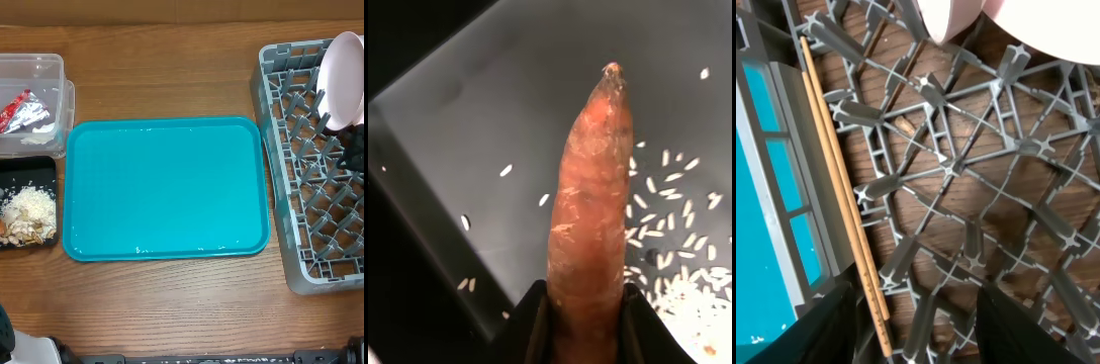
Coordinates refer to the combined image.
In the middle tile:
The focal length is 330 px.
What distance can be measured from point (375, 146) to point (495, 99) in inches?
2.31

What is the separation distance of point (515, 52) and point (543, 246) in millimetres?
82

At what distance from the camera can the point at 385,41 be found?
0.131 m

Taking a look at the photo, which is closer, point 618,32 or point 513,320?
point 513,320

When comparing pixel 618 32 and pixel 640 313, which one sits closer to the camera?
pixel 640 313

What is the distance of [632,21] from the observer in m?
0.128

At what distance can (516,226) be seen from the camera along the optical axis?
14.4 cm

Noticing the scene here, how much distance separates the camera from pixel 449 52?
0.469 ft

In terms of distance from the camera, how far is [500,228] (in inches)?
5.71

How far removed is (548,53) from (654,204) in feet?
0.249

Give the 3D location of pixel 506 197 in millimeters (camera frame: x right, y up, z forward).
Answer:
(-18, -7, 143)

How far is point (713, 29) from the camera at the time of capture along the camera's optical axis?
0.401 ft

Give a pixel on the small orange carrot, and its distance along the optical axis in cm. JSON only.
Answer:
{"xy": [589, 217], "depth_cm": 8.1}

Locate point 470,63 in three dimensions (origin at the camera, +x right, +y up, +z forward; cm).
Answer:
(-3.3, 5.0, 14.2)

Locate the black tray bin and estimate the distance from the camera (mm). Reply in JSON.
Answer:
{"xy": [423, 132], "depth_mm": 148}

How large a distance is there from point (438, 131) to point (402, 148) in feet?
0.061

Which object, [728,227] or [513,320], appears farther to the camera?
[728,227]

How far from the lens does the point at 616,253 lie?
0.082 metres

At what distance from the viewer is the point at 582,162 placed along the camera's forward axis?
82 millimetres
